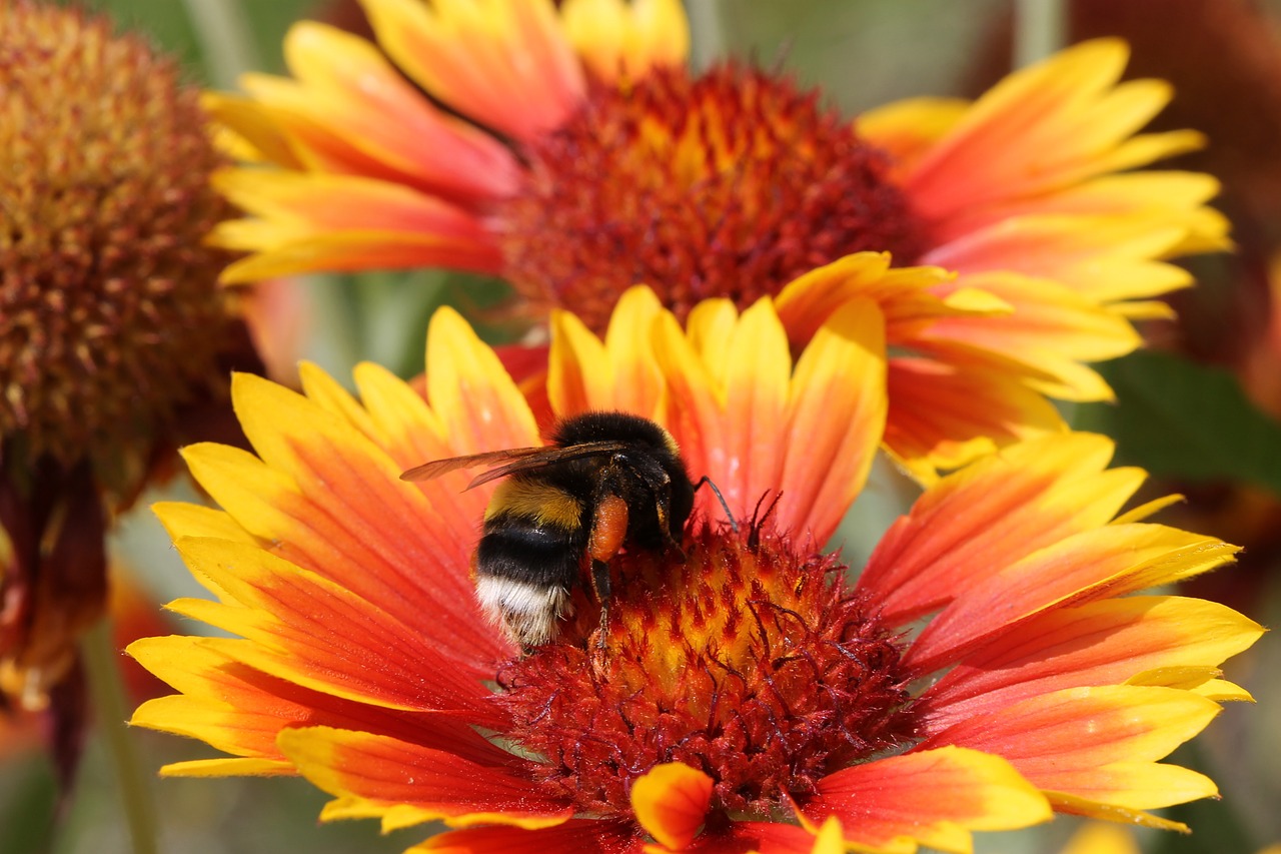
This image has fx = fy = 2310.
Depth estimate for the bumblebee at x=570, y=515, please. 0.151 meters.
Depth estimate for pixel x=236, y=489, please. 0.148 meters.
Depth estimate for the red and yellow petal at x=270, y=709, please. 0.137 meters.
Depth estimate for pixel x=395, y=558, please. 0.153 meters.
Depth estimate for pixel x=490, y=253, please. 0.191 meters.
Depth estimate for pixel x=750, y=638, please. 0.144 meters.
